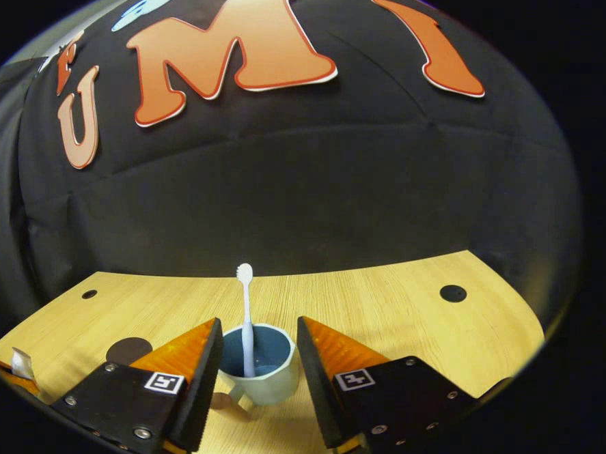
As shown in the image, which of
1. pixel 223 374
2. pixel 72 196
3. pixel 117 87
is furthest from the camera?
pixel 72 196

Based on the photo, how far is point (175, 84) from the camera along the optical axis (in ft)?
0.80

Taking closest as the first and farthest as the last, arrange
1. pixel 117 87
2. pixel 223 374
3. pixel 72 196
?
pixel 223 374 → pixel 117 87 → pixel 72 196

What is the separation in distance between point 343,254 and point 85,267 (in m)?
0.78

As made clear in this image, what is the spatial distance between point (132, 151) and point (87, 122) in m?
0.20

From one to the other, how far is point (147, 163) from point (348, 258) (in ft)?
1.46

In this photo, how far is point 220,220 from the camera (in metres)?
0.38

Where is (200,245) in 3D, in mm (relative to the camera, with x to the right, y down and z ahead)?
(-209, 44, 414)

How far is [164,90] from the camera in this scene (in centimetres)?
24.7

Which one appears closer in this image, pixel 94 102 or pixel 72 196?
pixel 94 102

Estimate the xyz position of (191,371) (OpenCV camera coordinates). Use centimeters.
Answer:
(-4.6, 7.7, 7.1)

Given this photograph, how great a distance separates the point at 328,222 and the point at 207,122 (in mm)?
276

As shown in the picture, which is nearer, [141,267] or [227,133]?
[227,133]

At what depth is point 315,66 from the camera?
0.786 feet

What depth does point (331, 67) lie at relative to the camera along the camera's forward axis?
24.0cm

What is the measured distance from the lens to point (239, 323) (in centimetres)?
31.0

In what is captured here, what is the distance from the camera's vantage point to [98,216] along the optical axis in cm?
38.4

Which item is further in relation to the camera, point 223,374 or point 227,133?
point 227,133

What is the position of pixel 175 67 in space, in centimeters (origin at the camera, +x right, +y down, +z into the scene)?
(-18.9, -31.1, 22.7)

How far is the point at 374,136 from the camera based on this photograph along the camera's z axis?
0.30 metres

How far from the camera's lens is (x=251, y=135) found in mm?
301

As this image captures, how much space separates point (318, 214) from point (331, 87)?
0.774 ft

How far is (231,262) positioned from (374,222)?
29.9 centimetres
